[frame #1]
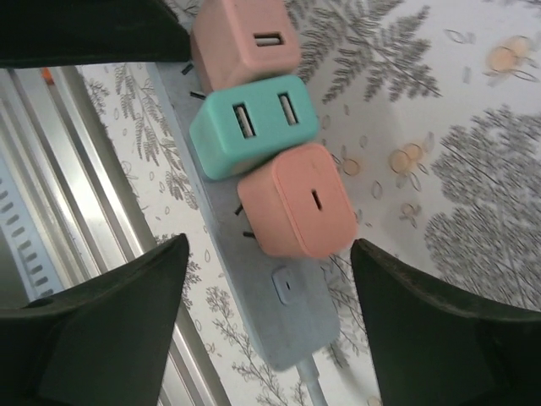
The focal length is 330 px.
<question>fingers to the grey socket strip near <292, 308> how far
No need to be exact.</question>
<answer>around 3 centimeters</answer>
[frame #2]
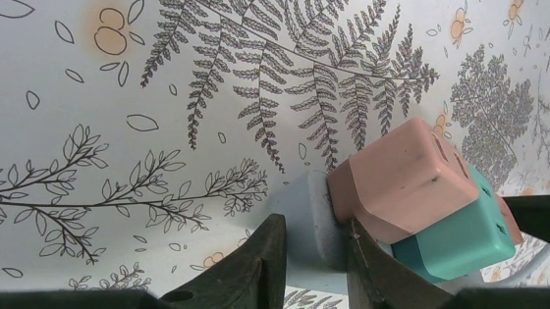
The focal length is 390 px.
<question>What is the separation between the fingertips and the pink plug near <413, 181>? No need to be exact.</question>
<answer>around 4 centimeters</answer>
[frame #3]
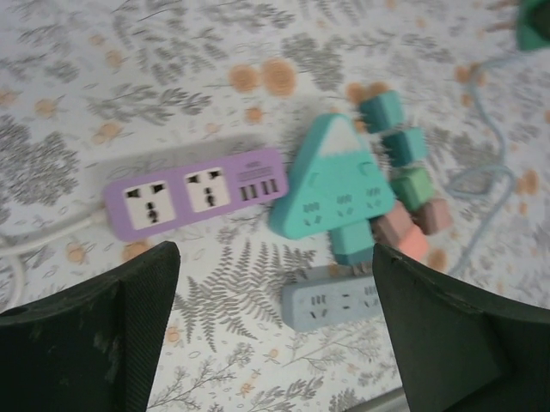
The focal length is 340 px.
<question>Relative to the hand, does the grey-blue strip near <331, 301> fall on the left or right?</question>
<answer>right</answer>
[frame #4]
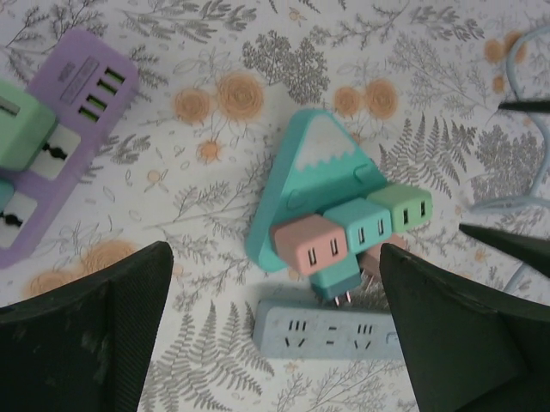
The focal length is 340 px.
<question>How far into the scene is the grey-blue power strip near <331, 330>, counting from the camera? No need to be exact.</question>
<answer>around 30 centimeters</answer>
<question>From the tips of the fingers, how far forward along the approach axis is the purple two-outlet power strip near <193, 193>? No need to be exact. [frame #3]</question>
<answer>around 11 centimeters</answer>
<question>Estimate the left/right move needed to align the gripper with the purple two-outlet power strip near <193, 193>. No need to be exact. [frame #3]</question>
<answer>7 centimeters to the left</answer>
